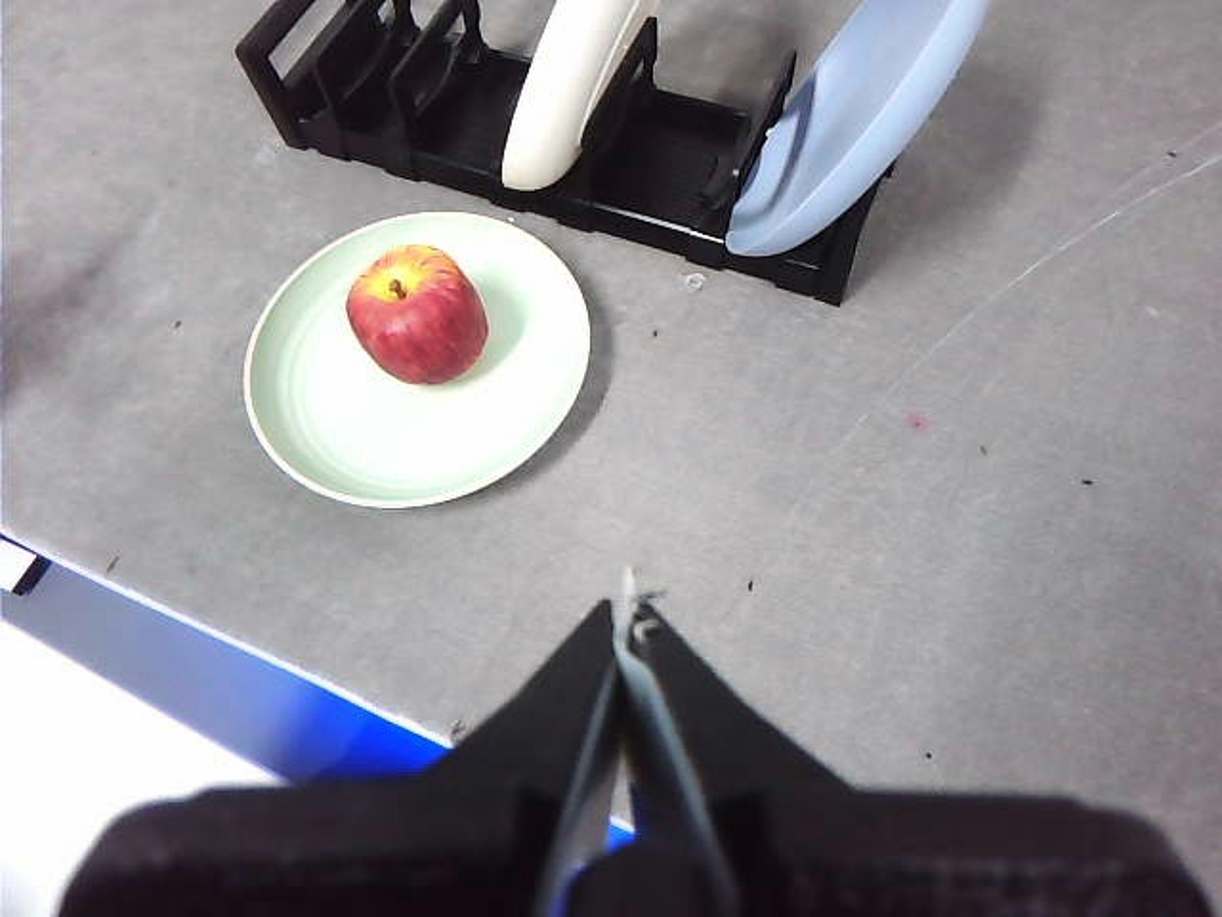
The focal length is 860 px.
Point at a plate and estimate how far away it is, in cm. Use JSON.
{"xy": [478, 392], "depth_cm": 50.3}
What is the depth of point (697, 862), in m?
0.08
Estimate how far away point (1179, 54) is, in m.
0.58
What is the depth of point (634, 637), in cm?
11.5
